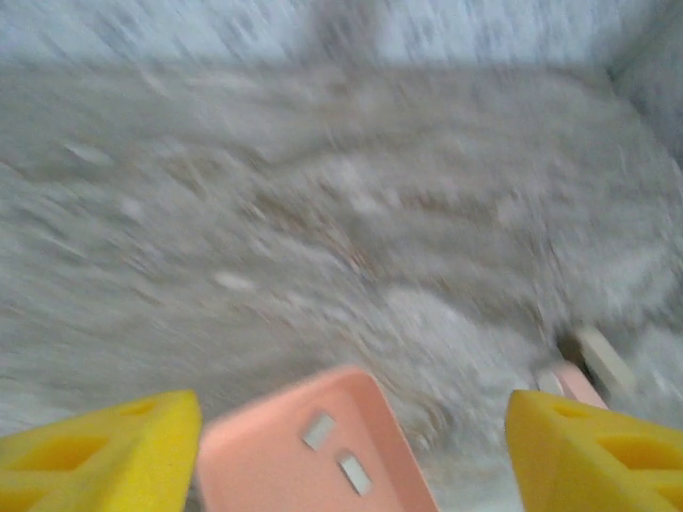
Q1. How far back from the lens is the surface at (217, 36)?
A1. Its depth is about 44.3 centimetres.

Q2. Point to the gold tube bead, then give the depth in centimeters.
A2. I can't see the gold tube bead here.

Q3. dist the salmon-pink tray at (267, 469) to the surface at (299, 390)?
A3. Around 6.2 centimetres.

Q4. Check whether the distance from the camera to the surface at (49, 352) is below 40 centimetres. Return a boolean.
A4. true

